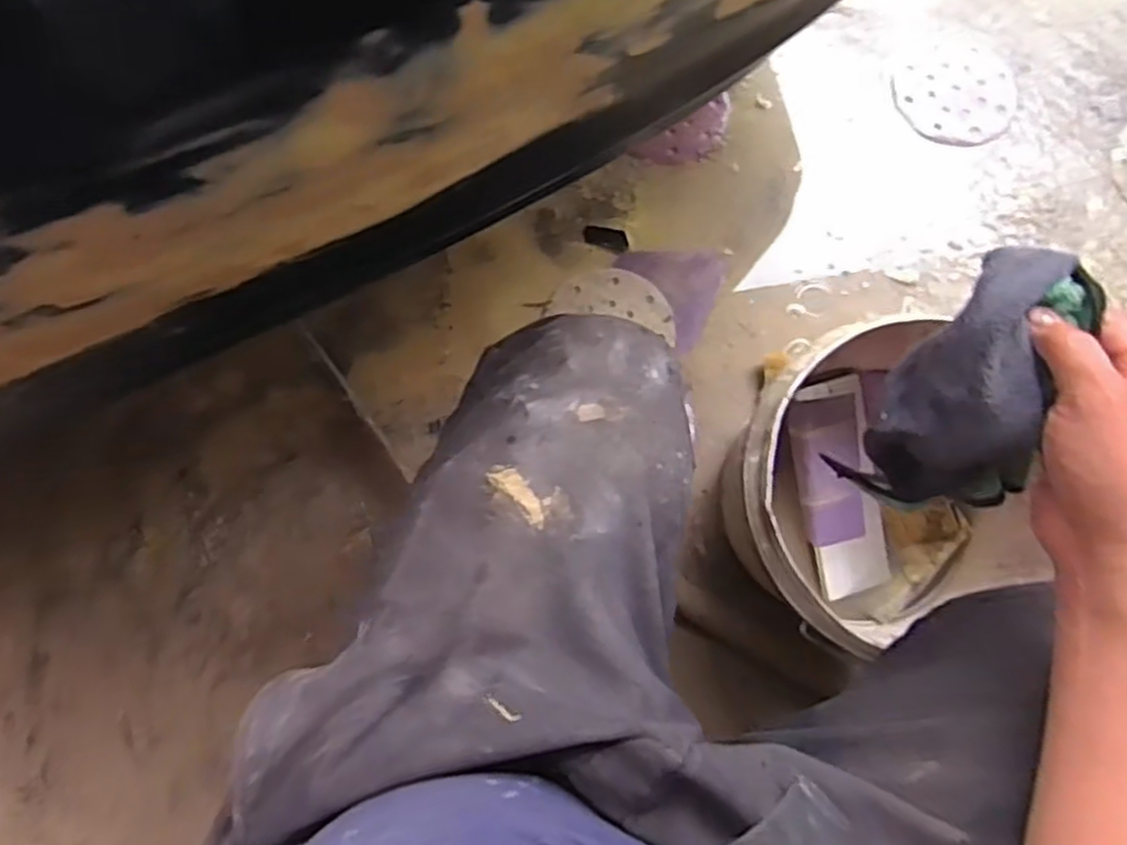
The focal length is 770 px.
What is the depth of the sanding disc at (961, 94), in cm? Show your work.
Endpoints: (891, 93), (1018, 93)
Real span ~ 15.3 cm
Apparent span = 1018 - 891 = 127 px
Distance = focal length * real span / apparent span = 770 * 15.3 / 127 = 92.8 cm
